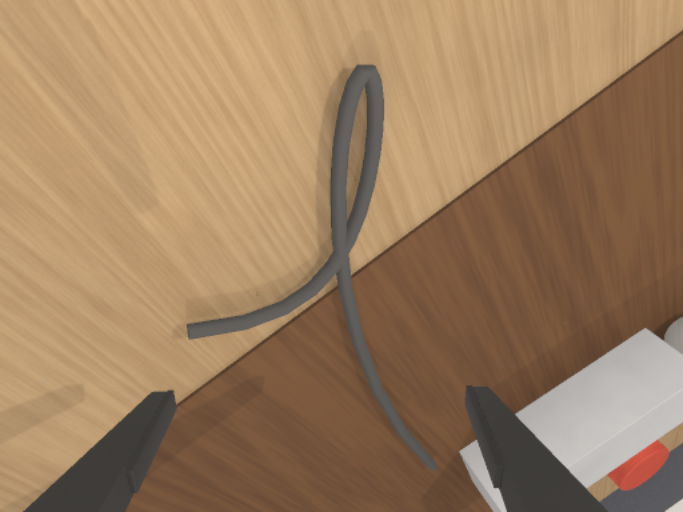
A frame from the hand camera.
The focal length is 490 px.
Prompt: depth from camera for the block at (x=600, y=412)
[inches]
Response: around 11.4 inches

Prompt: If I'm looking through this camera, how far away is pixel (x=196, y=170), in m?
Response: around 0.147 meters

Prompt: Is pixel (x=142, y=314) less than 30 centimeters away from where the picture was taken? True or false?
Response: true

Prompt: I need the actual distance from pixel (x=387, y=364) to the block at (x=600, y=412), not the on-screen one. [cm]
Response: around 15.0 centimeters

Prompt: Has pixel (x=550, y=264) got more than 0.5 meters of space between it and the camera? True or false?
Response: false

